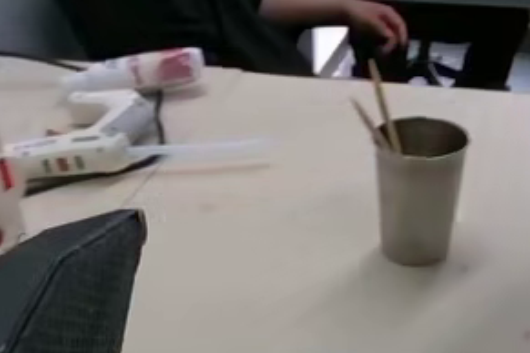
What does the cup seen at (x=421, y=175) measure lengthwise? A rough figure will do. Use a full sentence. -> The real-world length of the cup seen at (x=421, y=175) comes to approximately 10 cm.
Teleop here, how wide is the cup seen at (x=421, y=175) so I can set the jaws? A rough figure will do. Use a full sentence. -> A gripper closing on the cup seen at (x=421, y=175) needs an opening of about 5 cm.
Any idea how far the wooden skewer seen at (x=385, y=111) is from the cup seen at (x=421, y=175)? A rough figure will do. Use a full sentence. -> The distance of the wooden skewer seen at (x=385, y=111) from the cup seen at (x=421, y=175) is about 6 cm.
